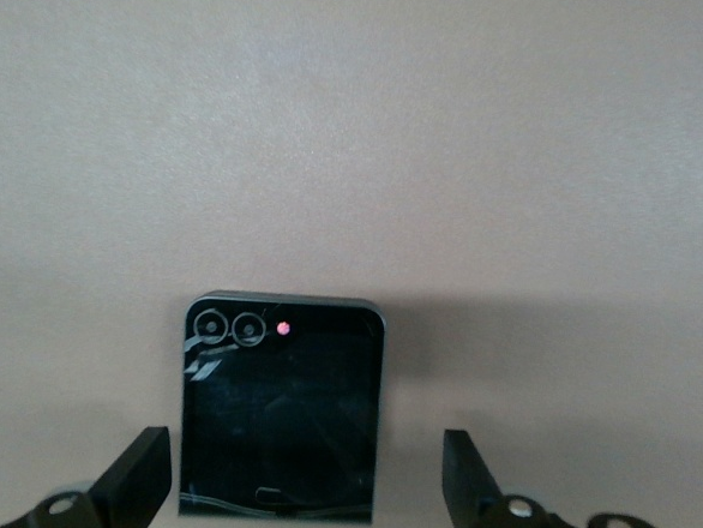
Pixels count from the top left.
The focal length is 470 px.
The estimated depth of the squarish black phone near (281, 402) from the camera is 0.16 metres.
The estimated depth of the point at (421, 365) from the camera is 0.18 metres.
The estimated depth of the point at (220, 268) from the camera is 0.17 metres.
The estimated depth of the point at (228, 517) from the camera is 0.16 metres.
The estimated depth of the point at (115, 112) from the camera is 0.17 metres.
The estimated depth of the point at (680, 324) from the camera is 0.18 metres.
